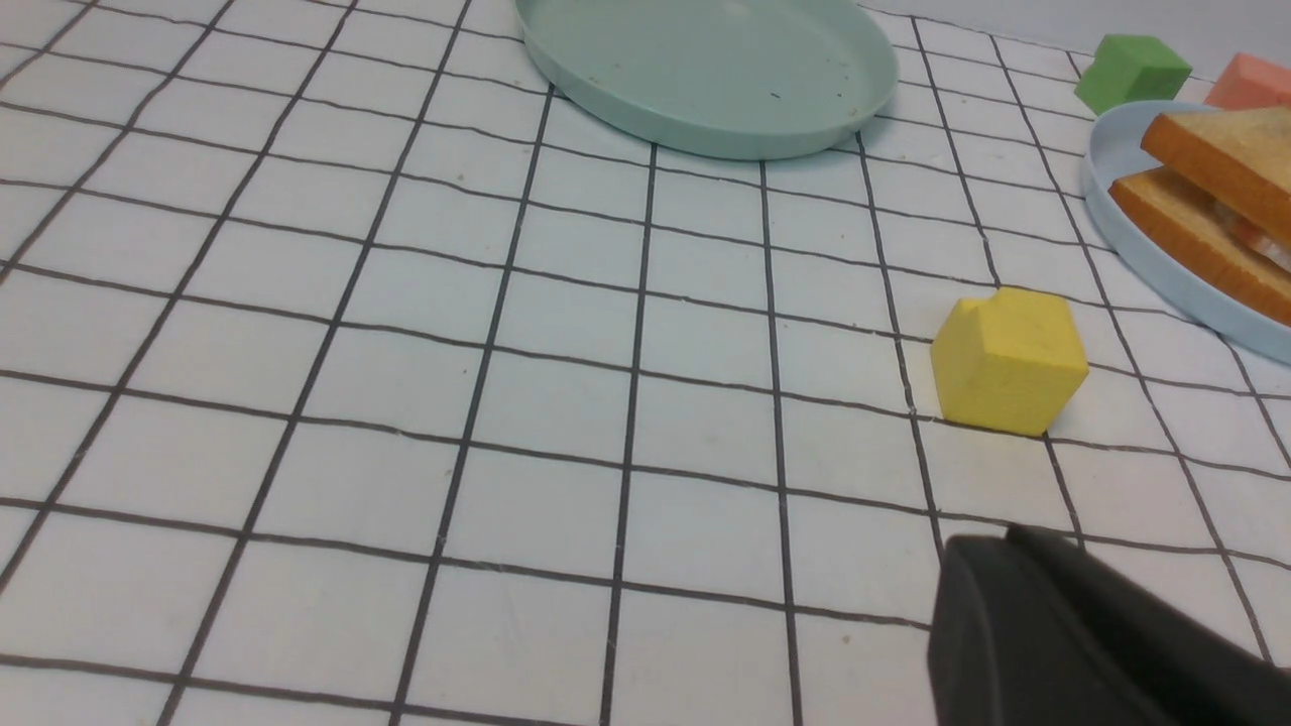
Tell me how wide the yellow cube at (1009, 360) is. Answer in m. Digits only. 0.050
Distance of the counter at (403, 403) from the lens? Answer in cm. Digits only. 26.3
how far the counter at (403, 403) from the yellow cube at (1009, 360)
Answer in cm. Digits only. 18.3
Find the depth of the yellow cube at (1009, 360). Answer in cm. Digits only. 28.2
